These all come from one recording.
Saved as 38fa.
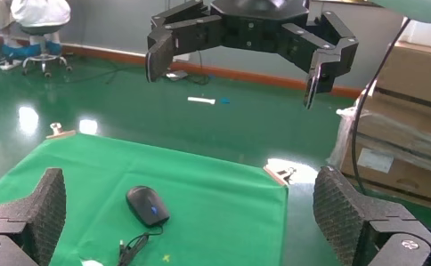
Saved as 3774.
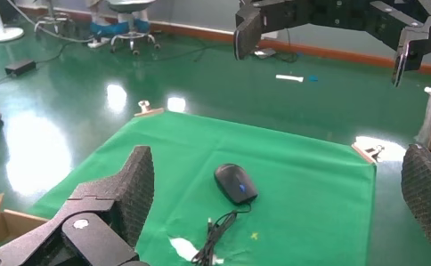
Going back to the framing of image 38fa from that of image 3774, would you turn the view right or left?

Right

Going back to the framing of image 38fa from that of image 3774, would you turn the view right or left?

Right

